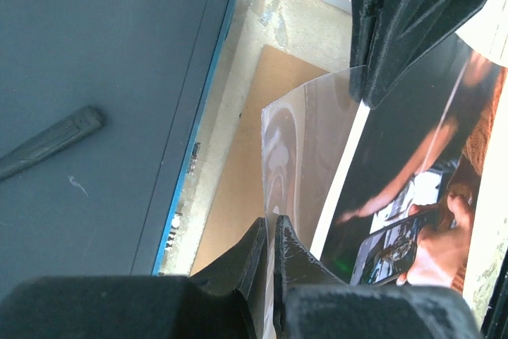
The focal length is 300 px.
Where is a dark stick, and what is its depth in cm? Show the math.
Location: (46, 140)
Endpoints: (35, 136), (48, 157)
Span in pixels = sqrt((48 - 35)^2 + (157 - 136)^2) = 25 px
True span: about 1.7 cm
Distance = focal length * true span / span in pixels = 300 * 1.7 / 25 = 20.4 cm
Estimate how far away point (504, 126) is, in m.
0.380
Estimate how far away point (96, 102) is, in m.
0.227
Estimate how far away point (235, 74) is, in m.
0.292
